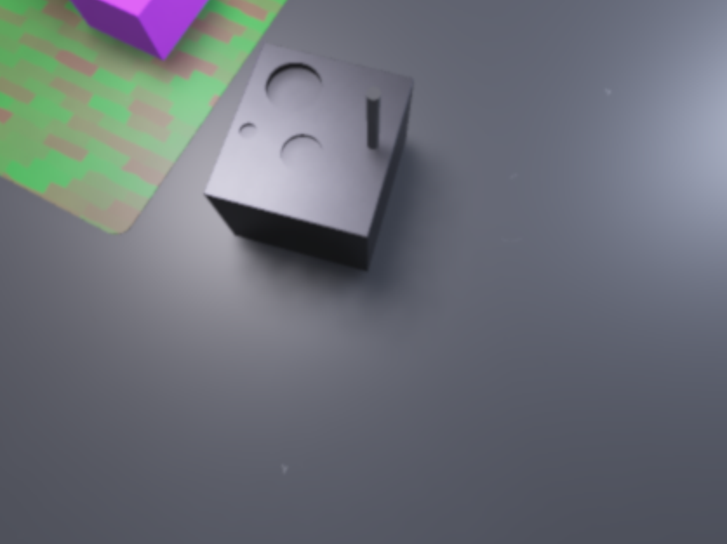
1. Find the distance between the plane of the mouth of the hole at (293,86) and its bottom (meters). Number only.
0.006
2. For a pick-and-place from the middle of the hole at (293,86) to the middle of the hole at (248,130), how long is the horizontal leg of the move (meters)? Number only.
0.035
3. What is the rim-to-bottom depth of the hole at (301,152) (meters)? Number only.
0.003
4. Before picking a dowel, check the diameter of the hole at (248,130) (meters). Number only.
0.009
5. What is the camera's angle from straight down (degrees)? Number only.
14
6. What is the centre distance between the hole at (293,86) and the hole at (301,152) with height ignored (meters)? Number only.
0.040
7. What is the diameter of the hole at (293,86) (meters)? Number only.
0.031
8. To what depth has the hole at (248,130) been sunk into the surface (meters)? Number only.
0.003
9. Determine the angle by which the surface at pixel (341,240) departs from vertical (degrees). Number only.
0
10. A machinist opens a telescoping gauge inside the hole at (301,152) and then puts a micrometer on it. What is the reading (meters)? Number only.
0.022
